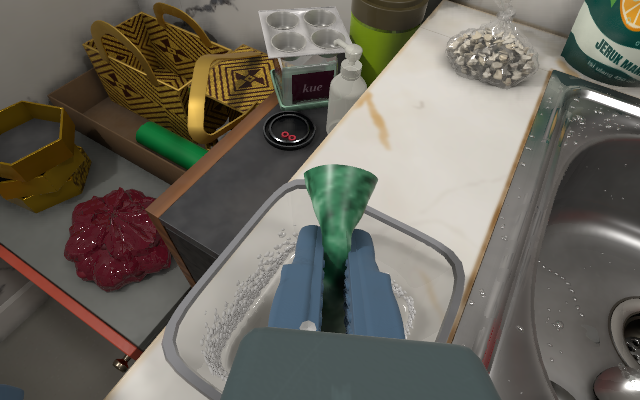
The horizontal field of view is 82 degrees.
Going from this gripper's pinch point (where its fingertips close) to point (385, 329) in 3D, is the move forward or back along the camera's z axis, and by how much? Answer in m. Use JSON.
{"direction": "back", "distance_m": 0.068}

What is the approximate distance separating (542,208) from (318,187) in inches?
10.18

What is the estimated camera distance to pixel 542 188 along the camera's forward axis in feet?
1.086

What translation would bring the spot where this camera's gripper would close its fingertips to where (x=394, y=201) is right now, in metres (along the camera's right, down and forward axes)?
(0.056, -0.019, 0.143)

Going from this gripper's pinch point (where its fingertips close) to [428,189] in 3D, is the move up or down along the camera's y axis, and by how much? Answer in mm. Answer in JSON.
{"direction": "up", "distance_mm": 29}

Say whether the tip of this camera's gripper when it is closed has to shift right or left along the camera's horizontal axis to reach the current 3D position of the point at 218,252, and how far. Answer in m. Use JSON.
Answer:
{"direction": "left", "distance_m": 0.118}

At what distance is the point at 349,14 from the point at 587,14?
0.340 m

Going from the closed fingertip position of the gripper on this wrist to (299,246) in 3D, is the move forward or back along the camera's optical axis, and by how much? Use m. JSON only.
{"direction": "back", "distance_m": 0.023}

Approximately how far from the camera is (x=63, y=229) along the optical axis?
0.693 meters

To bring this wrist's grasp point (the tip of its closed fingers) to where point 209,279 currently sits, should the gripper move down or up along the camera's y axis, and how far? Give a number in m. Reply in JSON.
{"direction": "down", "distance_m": 0.022}

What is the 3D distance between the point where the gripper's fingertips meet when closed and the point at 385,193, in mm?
158

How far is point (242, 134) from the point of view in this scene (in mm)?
513

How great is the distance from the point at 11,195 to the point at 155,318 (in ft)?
1.169

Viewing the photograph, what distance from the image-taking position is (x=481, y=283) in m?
0.270

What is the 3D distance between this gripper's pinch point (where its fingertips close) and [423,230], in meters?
0.149

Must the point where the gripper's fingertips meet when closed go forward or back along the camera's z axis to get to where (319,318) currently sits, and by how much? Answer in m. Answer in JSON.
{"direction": "back", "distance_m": 0.064}

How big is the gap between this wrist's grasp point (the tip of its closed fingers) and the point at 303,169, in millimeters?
167

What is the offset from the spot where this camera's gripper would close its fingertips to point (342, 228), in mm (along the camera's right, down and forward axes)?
(2, -9, -27)

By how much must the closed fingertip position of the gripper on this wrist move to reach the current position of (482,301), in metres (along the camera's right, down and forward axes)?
(0.109, 0.052, 0.094)

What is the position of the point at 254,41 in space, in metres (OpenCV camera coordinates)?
(-0.137, -0.332, 0.771)
